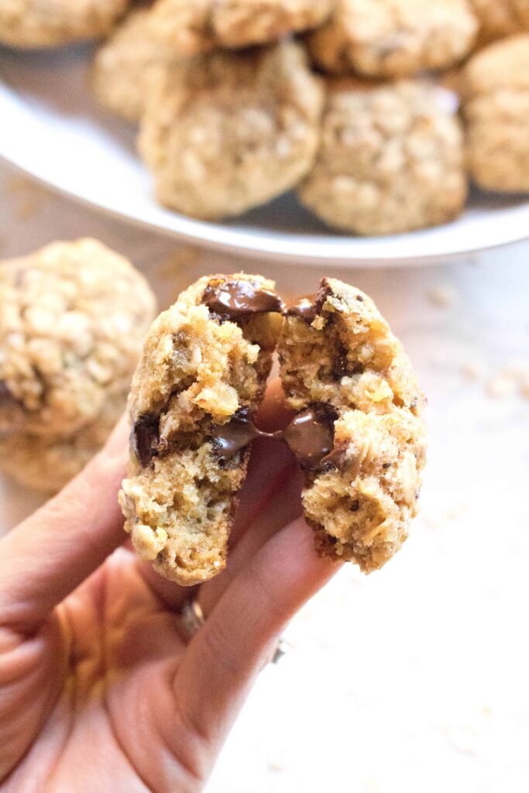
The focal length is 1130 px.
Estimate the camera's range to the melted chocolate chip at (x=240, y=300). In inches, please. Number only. 9.0
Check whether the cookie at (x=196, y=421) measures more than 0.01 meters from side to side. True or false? True.
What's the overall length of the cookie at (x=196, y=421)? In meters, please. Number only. 0.062
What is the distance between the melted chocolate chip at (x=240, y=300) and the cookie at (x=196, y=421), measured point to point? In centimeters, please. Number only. 2.6
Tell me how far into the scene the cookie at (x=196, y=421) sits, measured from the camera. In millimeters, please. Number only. 230
